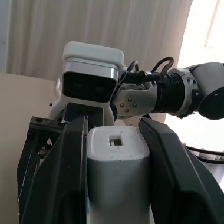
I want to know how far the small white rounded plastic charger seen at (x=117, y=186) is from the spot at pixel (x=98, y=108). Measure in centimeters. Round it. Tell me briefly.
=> Approximately 13 centimetres.
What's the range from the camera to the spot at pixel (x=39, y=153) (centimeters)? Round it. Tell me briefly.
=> The spot at pixel (x=39, y=153) sits about 19 centimetres away.
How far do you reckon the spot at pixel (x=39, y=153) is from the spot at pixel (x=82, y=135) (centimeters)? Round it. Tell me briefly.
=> Around 12 centimetres, point to point.
